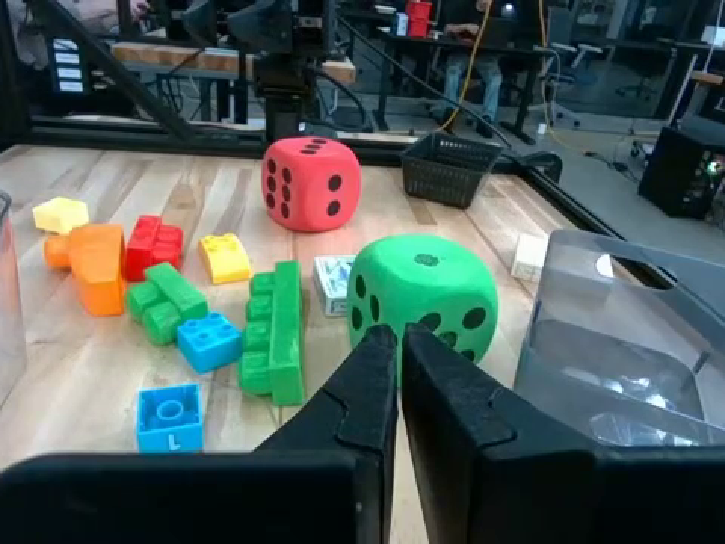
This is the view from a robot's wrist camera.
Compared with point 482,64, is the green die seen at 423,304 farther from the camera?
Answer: no
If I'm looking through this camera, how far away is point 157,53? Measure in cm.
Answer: Looks like 151.4 cm.
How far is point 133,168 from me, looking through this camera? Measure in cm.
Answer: Around 62.8 cm.
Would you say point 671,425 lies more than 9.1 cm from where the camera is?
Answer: yes
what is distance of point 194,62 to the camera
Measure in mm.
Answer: Looks like 1543 mm.
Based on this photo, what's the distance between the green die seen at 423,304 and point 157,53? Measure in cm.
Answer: ~155.7 cm
